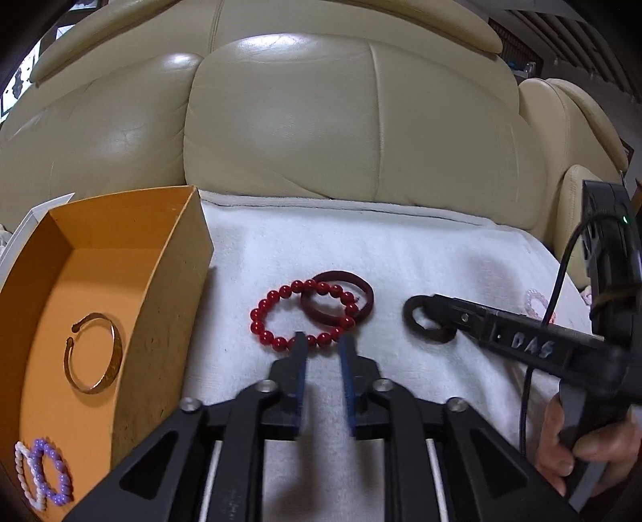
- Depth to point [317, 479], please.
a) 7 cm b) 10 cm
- b) 10 cm
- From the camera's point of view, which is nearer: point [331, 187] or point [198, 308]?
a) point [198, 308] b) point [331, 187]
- a) point [198, 308]
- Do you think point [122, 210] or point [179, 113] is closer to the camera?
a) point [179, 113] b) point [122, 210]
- b) point [122, 210]
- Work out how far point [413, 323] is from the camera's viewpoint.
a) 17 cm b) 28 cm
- a) 17 cm
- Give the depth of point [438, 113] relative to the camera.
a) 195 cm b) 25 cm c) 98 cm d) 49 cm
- b) 25 cm
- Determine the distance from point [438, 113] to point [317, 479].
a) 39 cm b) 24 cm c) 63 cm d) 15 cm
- a) 39 cm
